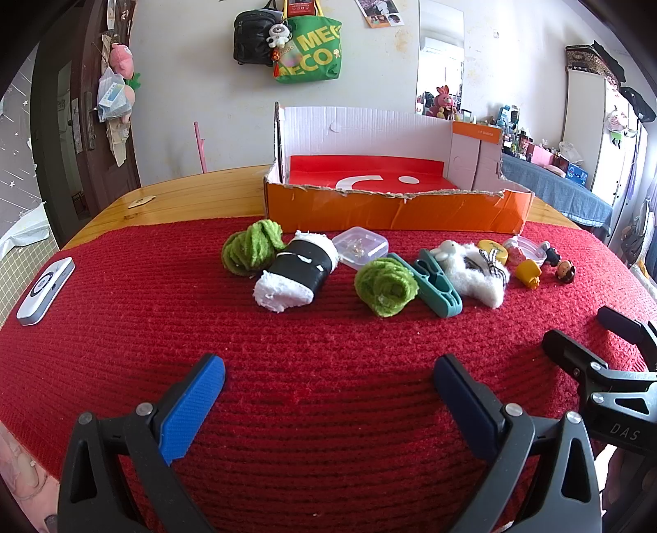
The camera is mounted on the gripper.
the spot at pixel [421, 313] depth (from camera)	13.9 cm
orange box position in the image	[393, 211]
